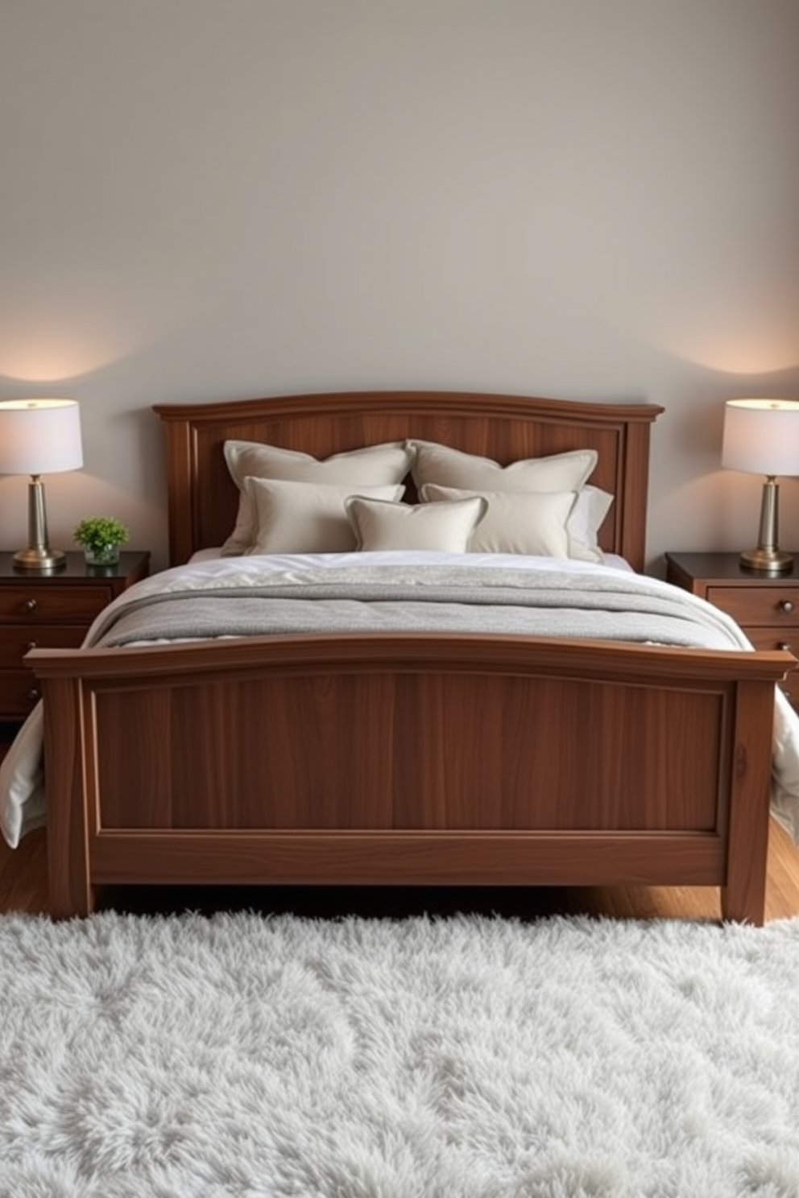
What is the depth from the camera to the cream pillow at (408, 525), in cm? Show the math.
Edges: (347, 511), (484, 511)
True span across the line of sight: about 39.3 cm
Span in the image = 484 - 347 = 137 px
Focal length: about 1420 px
Depth = focal length * true span / span in the image = 1420 * 39.3 / 137 = 407.3 cm
